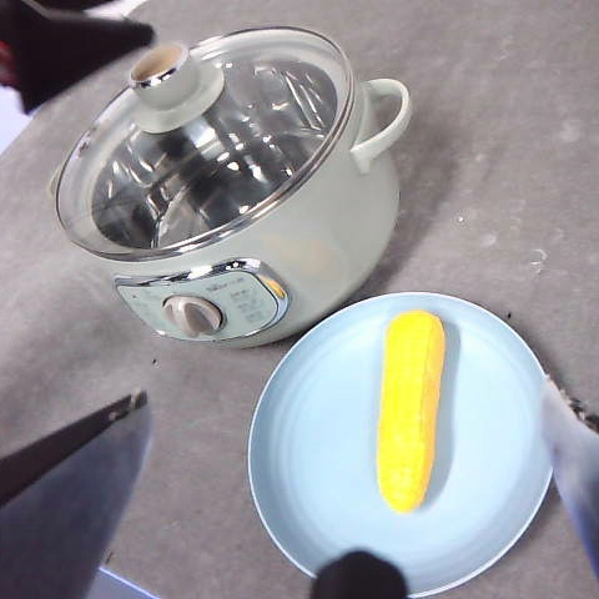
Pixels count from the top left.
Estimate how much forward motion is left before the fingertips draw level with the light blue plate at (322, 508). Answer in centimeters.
17.1 cm
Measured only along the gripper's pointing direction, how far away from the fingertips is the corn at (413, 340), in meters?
0.218 m
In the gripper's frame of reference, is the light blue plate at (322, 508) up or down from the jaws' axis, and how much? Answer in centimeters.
down 18.3 cm
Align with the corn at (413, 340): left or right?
right
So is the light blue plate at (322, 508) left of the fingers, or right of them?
left
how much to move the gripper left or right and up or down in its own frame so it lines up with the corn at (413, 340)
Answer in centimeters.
right 4.2 cm and down 8.7 cm
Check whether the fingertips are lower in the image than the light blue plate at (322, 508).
no
